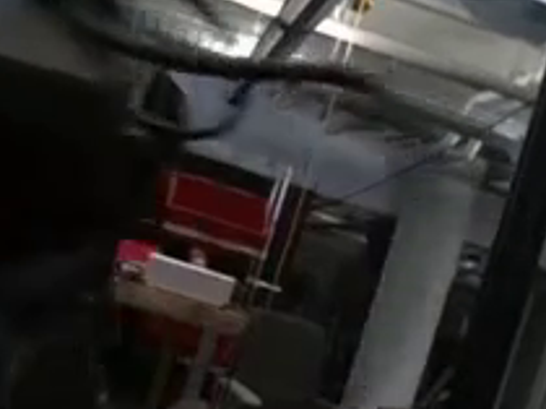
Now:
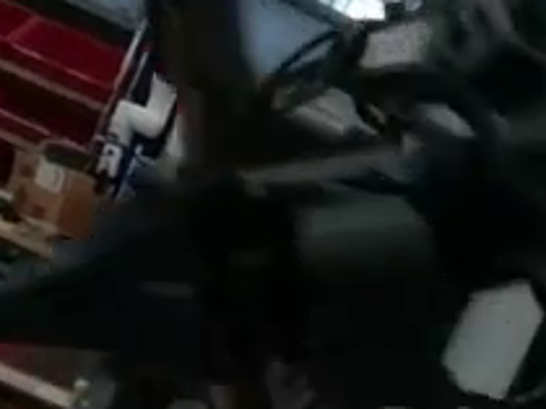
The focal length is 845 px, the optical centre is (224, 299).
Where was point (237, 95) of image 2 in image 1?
moved
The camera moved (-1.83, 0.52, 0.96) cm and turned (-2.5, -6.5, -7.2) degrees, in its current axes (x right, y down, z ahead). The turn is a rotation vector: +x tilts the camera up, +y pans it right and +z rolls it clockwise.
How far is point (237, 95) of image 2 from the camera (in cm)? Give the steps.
Same point in image 1: it moved, so can't triangulate
Depth ≈ 23.9 cm
